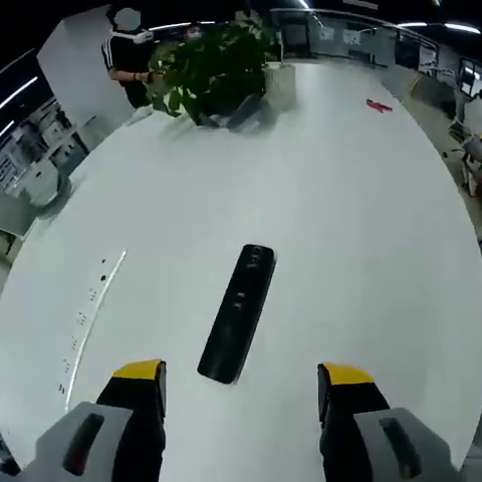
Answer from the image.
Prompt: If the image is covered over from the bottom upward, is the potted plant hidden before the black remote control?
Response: No

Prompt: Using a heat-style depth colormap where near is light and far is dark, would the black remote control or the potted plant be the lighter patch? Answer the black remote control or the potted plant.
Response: The black remote control

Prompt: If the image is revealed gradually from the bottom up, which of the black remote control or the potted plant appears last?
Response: The potted plant

